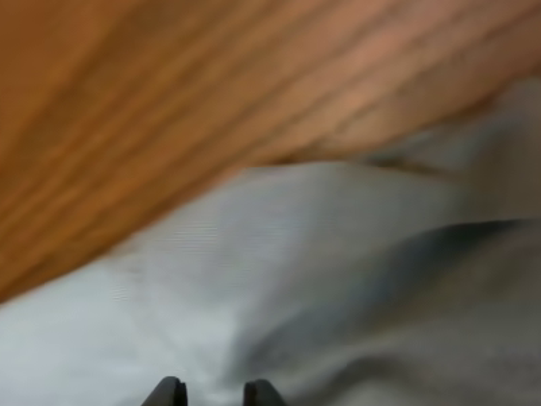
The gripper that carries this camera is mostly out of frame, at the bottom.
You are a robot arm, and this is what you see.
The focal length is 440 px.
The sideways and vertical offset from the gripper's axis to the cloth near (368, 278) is 4.4 cm right and 1.0 cm up.
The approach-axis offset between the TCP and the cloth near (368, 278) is 3.7 cm.
